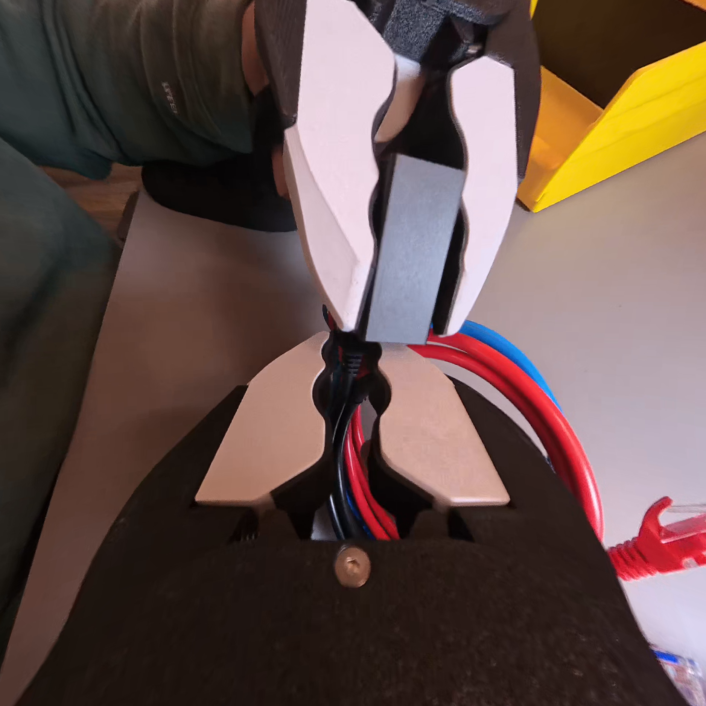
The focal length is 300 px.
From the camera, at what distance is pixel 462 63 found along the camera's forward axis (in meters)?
0.098

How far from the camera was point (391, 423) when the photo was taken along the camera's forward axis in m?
0.081

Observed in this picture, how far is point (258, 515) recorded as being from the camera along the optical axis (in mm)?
62

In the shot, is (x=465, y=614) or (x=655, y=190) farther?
(x=655, y=190)

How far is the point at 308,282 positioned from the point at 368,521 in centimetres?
17.5

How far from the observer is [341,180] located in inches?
3.23

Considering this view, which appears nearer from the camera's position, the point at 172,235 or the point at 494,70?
the point at 494,70

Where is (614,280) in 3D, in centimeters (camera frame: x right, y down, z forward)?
(19.5, -5.3, 22.6)

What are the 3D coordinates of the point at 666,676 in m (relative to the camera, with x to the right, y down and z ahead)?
(0.044, 0.045, 0.042)

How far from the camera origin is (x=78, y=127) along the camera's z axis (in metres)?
0.242

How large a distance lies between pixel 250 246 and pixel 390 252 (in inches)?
8.24

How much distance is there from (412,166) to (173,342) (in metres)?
0.217

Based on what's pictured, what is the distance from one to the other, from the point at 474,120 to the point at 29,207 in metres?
0.297

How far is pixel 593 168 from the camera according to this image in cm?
22.5

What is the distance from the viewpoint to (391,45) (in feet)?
0.340

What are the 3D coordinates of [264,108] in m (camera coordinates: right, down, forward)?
(-0.045, -0.126, 0.157)

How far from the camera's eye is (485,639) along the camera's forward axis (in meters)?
0.042

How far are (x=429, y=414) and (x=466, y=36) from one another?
0.398ft

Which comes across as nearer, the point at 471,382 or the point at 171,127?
the point at 471,382

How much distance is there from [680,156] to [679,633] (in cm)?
35.5

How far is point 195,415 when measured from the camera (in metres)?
0.210

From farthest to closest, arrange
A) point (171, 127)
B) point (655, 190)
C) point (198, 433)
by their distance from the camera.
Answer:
point (655, 190), point (171, 127), point (198, 433)

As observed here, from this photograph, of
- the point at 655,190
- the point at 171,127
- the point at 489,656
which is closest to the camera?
the point at 489,656
